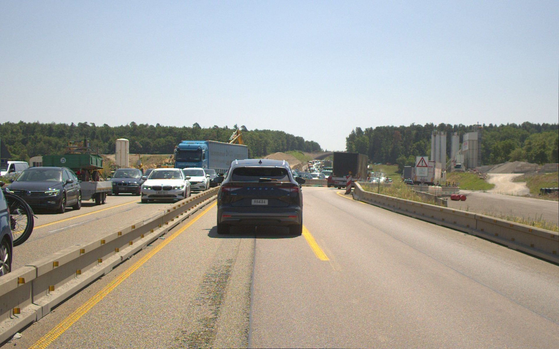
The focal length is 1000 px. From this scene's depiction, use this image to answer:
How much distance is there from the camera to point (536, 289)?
1299 centimetres

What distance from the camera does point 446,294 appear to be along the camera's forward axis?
1201cm

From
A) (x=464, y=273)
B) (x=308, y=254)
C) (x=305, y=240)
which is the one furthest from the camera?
(x=305, y=240)

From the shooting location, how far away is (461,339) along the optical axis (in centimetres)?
886

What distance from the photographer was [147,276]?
13.5m

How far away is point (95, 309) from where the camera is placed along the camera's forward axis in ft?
34.0

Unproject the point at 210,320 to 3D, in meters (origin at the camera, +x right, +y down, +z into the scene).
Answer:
(-0.65, 1.44, 9.65)

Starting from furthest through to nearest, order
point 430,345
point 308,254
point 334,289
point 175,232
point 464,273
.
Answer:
point 175,232 → point 308,254 → point 464,273 → point 334,289 → point 430,345

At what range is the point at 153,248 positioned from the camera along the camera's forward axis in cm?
1771

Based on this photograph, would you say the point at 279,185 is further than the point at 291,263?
Yes

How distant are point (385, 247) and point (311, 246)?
1456 mm

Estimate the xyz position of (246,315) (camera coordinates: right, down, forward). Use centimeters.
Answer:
(-31, 142, 983)

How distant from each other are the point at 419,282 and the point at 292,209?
7.01 meters

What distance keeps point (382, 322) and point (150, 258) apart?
266 inches

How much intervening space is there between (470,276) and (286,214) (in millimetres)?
6104

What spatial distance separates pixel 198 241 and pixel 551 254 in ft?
21.6

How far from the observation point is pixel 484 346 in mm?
8647

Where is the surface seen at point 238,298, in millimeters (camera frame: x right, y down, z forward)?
(-448, 1436, 11292)

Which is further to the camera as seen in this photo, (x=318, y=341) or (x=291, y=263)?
(x=291, y=263)

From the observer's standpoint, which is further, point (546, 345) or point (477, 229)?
point (477, 229)

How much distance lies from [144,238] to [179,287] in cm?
508

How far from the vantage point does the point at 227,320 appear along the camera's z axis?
9.48m

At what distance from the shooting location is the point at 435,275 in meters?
14.1
